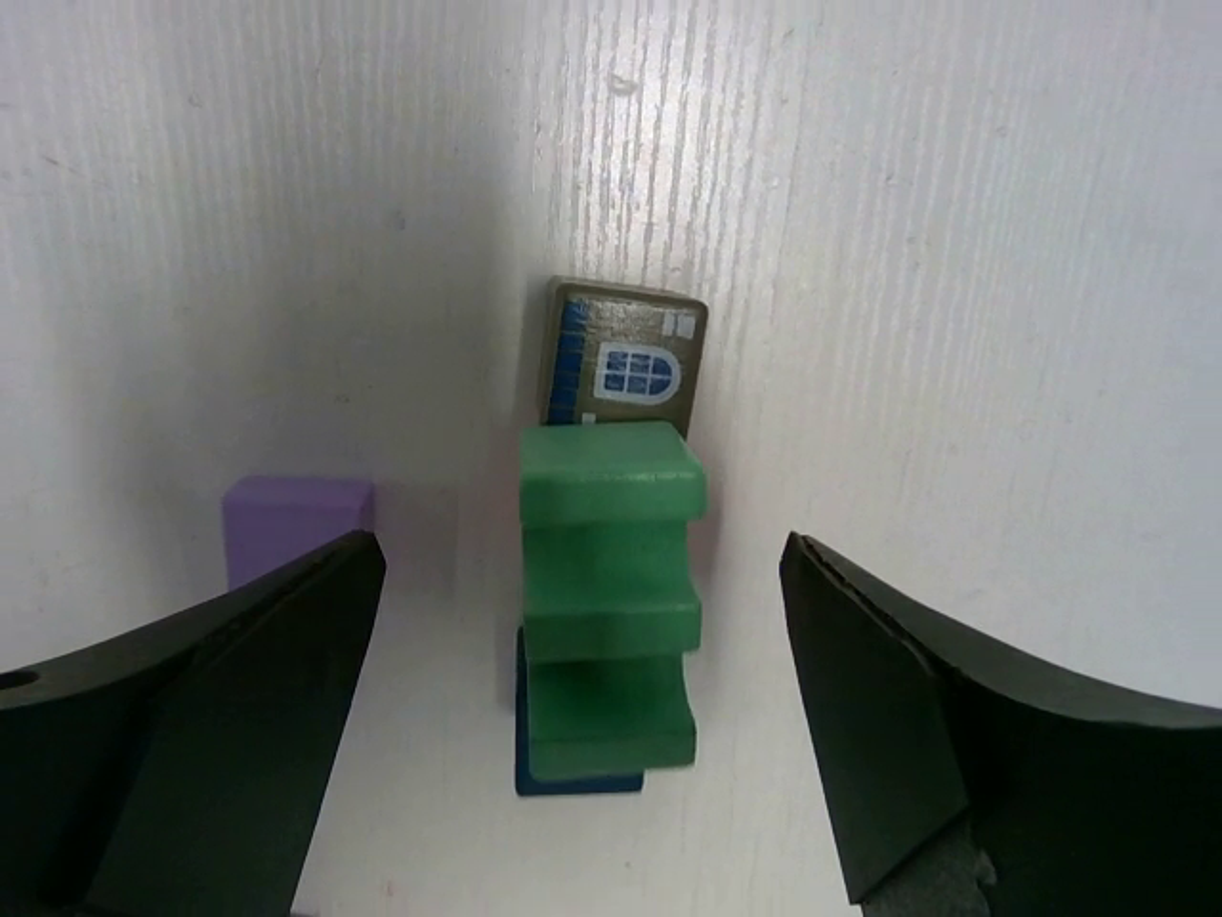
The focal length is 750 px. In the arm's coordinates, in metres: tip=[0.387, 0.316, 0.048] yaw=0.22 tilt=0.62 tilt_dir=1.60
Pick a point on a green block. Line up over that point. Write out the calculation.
Green block: at (604, 717)
Where the gripper would land: (579, 553)
Offset right in the picture ≈ 0.002 m
Offset up in the picture ≈ -0.022 m
Picture right, in the arm's axes = (cos(yaw), sin(yaw)) = (cos(0.22), sin(0.22)) = (0.976, 0.218)
Picture up, in the arm's axes = (-sin(yaw), cos(yaw)) = (-0.218, 0.976)
Move = offset right · picture right + offset up · picture up = 0.002 · (0.976, 0.218) + (-0.022) · (-0.218, 0.976) = (0.007, -0.021) m
Goal = tip + move = (0.387, 0.316) + (0.007, -0.021) = (0.394, 0.295) m
Length of the move = √(0.007² + (-0.021)²) = 0.022 m
Lined up already (within 0.02 m)? 0.022 ≥ 0.02, so no
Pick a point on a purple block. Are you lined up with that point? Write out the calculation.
Purple block: at (277, 516)
Where the gripper would land: (579, 553)
Offset right in the picture ≈ -0.063 m
Offset up in the picture ≈ 0.003 m
Picture right, in the arm's axes = (cos(yaw), sin(yaw)) = (cos(0.22), sin(0.22)) = (0.976, 0.218)
Picture up, in the arm's axes = (-sin(yaw), cos(yaw)) = (-0.218, 0.976)
Move = offset right · picture right + offset up · picture up = -0.063 · (0.976, 0.218) + 0.003 · (-0.218, 0.976) = (-0.062, -0.011) m
Goal = tip + move = (0.387, 0.316) + (-0.062, -0.011) = (0.325, 0.305) m
Length of the move = √((-0.062)² + (-0.011)²) = 0.063 m
Lined up (within 0.02 m)? 0.063 ≥ 0.02, so no
